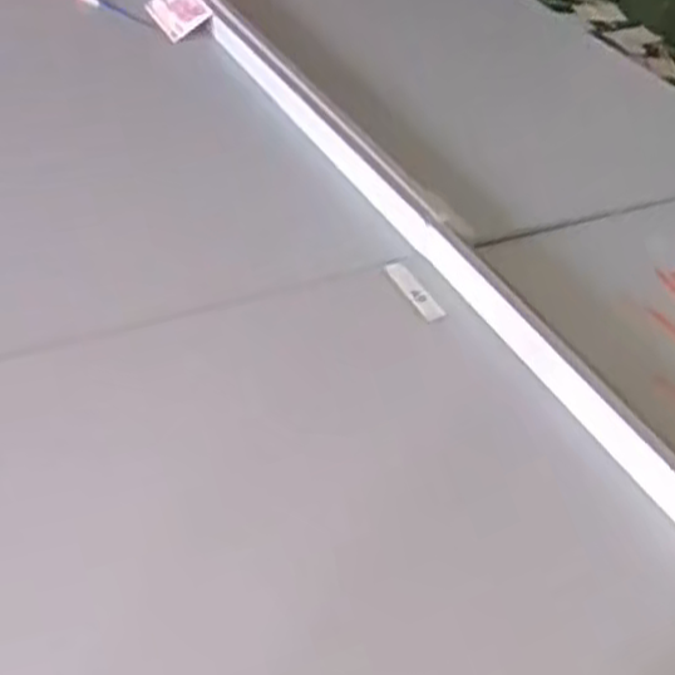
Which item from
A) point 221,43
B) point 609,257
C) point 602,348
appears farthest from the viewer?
point 221,43

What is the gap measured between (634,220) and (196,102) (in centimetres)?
70.7

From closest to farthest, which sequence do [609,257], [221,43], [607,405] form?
1. [607,405]
2. [609,257]
3. [221,43]

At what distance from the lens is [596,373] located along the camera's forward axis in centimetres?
87.4

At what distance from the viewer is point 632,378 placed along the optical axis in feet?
2.903

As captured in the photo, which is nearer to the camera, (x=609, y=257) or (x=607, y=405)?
(x=607, y=405)

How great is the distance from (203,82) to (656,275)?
2.473ft

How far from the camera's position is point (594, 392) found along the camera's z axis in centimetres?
84.2

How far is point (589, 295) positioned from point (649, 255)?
0.126m

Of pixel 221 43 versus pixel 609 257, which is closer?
pixel 609 257

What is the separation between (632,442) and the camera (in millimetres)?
802

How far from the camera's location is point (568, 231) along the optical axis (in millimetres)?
1094

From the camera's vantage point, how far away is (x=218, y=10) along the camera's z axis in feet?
4.793

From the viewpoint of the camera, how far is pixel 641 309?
39.04 inches

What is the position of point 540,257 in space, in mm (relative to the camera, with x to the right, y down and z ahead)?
(232, -91, 1048)

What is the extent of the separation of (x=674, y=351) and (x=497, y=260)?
22.4 cm

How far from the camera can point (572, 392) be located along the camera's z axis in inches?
32.75

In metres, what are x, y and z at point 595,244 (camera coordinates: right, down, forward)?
(0.305, -0.111, 1.079)

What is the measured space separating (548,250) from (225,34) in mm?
679

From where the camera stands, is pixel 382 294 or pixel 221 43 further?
pixel 221 43

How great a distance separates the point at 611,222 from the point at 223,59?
2.117ft

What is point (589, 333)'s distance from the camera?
940mm

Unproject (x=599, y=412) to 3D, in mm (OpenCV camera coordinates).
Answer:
(237, 67, 817)
